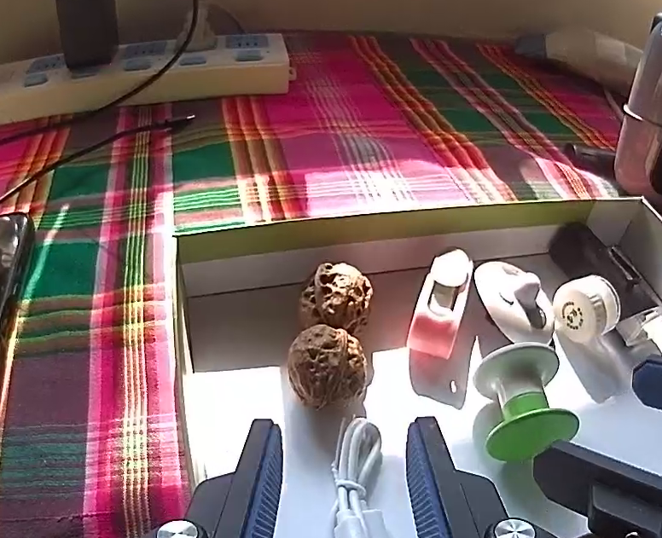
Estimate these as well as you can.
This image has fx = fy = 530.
> Is the spot at (502, 180) less than 20 cm from the camera?
No
> What's the depth of the spot at (229, 237) in this frame in cm? Roughly is fine. Just the number.
20
> Which sits closer to the camera, the spot at (429, 38) or the spot at (533, 496), in this frame?
spot at (533, 496)
> In terms of distance from the camera, does the spot at (323, 197) exceed the spot at (212, 240)?
Yes
> Depth of the spot at (14, 176) from the viewer in cm? Roughly is fine. Just the number.
29
> Give me the direct distance from the spot at (14, 176) to the spot at (502, 180). Measure in cm. Roughly is fine. Just the number.
31
